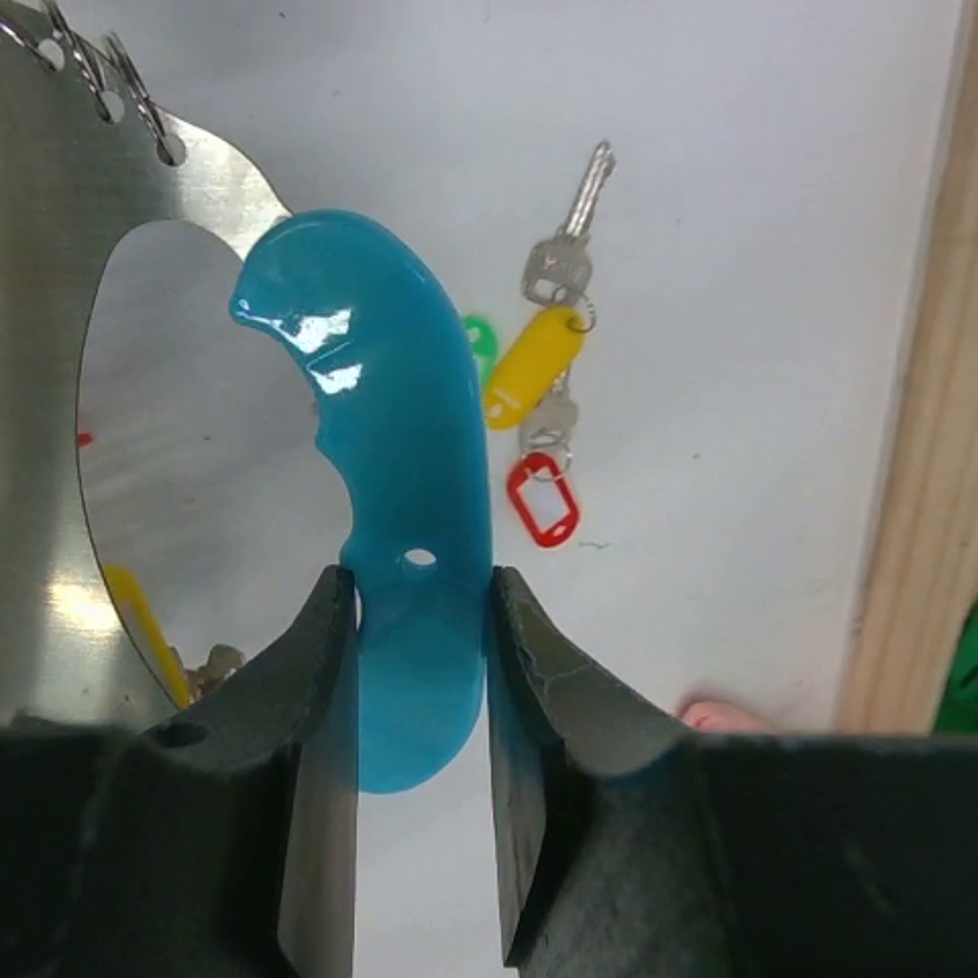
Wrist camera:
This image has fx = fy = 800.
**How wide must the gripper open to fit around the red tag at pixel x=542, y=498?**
2.2 centimetres.

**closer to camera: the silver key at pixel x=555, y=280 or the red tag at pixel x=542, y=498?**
The silver key.

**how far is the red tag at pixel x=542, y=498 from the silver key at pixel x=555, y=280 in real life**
8.4 centimetres.

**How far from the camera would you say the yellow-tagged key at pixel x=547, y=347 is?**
26.7 centimetres.

